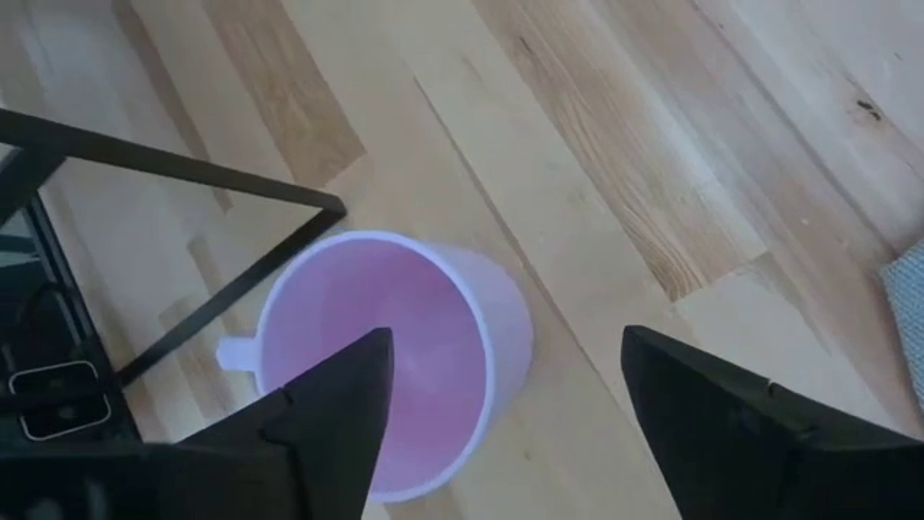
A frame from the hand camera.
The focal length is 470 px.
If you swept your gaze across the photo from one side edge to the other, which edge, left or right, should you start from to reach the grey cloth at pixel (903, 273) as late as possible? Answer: Left.
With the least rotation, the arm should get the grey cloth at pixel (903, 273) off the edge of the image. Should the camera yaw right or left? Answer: Left.
